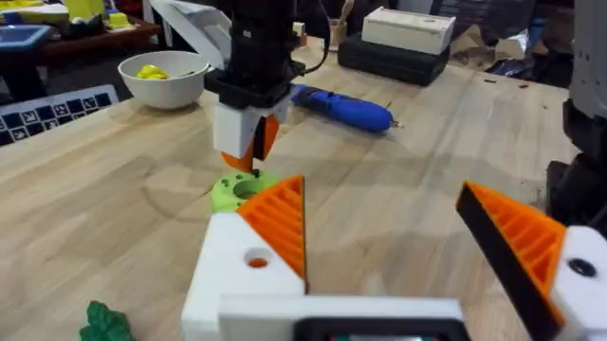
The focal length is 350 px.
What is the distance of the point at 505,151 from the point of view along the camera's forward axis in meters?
0.559

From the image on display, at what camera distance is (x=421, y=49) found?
0.782 metres

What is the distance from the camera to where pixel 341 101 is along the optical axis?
59.3 centimetres

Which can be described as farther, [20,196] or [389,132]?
[389,132]

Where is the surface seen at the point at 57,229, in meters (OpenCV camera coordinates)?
(-0.270, 0.062, 0.383)

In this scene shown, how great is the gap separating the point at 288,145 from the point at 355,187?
13.7 centimetres

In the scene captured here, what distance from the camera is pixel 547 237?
0.516 feet

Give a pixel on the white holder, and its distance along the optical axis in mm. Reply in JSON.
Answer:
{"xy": [232, 278], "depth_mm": 124}

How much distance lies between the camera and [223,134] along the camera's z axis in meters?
0.360

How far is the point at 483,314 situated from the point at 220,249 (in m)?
0.289

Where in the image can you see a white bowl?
(167, 78)

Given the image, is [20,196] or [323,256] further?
[20,196]

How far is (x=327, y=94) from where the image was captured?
0.616 m

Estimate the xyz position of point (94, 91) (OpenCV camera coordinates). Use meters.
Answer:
(-0.844, -0.338, 1.410)

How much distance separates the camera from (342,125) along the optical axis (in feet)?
1.987

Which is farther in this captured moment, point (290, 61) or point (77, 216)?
point (77, 216)

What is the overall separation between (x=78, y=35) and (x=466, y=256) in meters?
1.516

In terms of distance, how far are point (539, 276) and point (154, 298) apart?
0.301m

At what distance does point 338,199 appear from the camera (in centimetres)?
44.3
